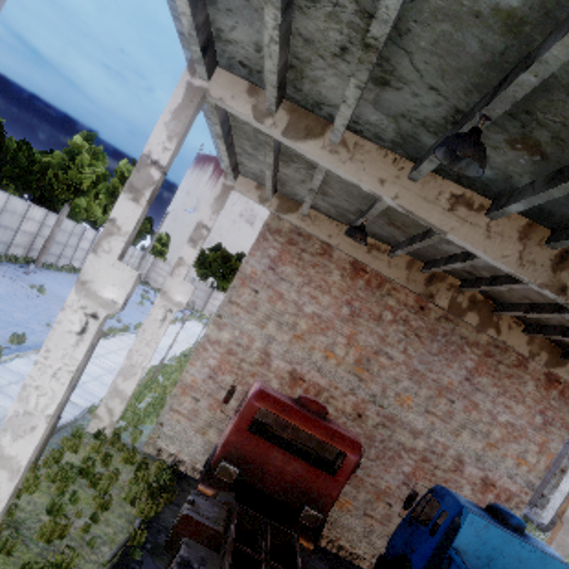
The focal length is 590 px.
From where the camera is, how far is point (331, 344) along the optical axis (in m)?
16.6

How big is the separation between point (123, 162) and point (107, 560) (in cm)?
5619

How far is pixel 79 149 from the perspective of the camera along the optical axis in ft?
158

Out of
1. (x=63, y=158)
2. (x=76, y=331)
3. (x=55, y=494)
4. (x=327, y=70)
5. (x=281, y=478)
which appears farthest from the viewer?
(x=63, y=158)

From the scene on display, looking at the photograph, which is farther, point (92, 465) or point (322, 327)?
point (322, 327)

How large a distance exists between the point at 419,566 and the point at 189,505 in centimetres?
525

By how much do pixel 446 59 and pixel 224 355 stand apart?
11727 mm

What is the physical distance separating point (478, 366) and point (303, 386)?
4990 mm

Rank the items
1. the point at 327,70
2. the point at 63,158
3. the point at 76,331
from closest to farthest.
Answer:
1. the point at 327,70
2. the point at 76,331
3. the point at 63,158

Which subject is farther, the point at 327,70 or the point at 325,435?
the point at 325,435

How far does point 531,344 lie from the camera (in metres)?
16.0

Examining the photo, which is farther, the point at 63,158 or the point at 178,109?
the point at 63,158

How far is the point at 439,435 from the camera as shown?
16.6m

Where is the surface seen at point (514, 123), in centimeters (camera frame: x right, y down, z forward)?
(240, -162, 654)

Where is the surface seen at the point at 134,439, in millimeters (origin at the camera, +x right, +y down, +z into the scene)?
(-4356, 4545, 16469)

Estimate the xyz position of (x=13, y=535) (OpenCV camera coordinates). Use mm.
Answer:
(-4512, 4173, 9143)

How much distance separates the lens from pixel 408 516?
1374cm

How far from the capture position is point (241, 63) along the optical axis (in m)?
8.47

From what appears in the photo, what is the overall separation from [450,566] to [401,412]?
5844mm

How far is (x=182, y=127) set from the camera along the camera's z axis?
349 inches

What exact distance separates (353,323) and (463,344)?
318cm

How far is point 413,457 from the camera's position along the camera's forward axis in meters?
16.5

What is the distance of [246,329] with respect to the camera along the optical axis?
16.5m
